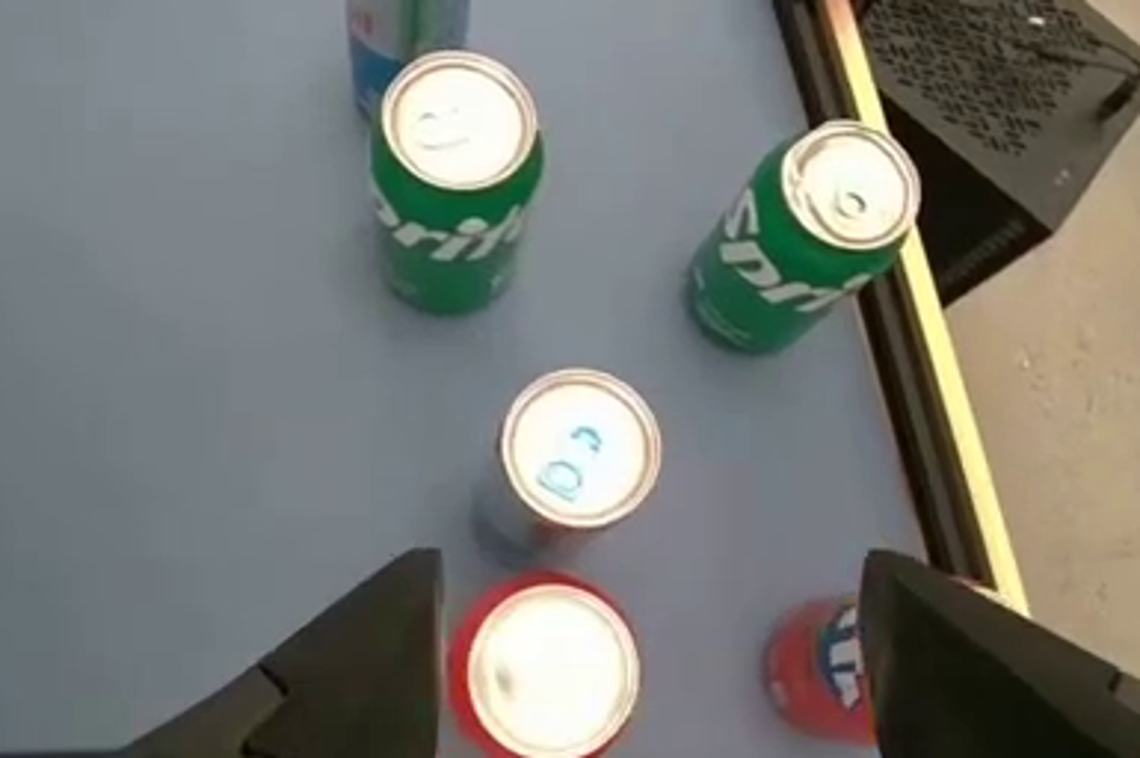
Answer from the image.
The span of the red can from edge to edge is 5.9 cm.
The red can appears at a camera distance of 29.1 cm.
